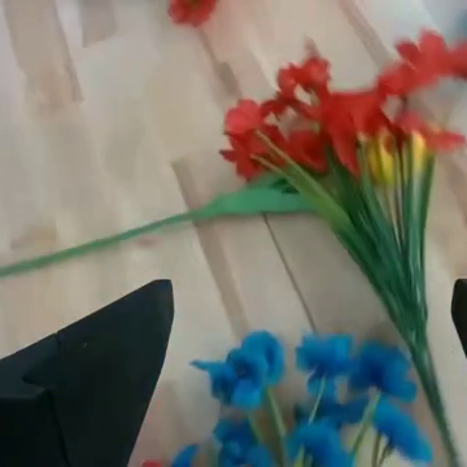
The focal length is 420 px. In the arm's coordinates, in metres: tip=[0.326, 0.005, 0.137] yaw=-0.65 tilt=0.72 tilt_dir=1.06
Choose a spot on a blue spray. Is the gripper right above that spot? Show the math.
Blue spray: at (322, 354)
Spot straight below the gripper: (333, 343)
Offset right in the image ≈ -0.006 m
Offset up in the image ≈ -0.006 m
Image right, in the arm's axes = (cos(yaw), sin(yaw)) = (cos(-0.65), sin(-0.65)) = (0.796, -0.605)
Image up, in the arm's axes = (-sin(yaw), cos(yaw)) = (0.605, 0.796)
Move = offset right × image right + offset up × image up = -0.006 × (0.796, -0.605) + (-0.006) × (0.605, 0.796) = (-0.008, -0.001) m
Target = tip + move = (0.326, 0.005) + (-0.008, -0.001) = (0.318, 0.004) m
Length of the move = √((-0.008)² + (-0.001)²) = 0.008 m
Lined up (within 0.02 m)? 0.008 < 0.02, so yes
